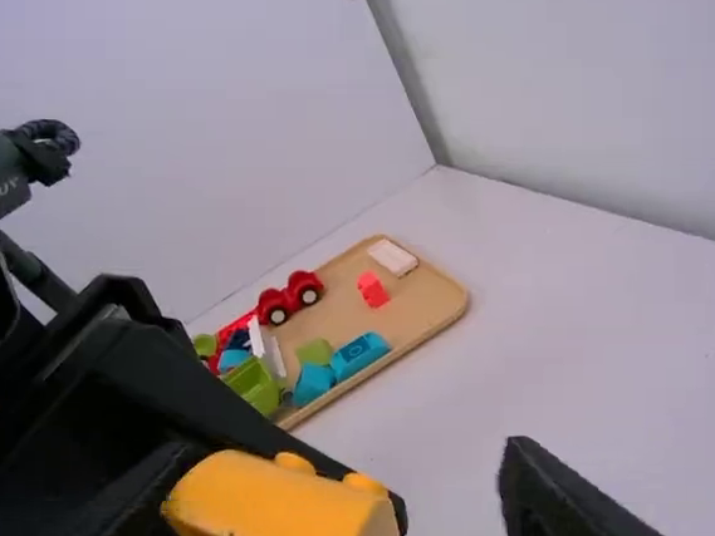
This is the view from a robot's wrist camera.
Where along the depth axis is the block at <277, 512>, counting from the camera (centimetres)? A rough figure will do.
8
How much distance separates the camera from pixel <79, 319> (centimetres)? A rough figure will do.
14
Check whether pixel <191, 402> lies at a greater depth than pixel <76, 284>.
No.
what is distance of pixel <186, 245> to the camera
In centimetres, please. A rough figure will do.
77
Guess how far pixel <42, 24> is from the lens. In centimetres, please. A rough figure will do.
62
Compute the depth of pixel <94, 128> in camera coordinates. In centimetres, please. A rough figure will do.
67
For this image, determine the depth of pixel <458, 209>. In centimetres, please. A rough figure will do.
70
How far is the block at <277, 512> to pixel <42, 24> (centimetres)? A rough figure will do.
75
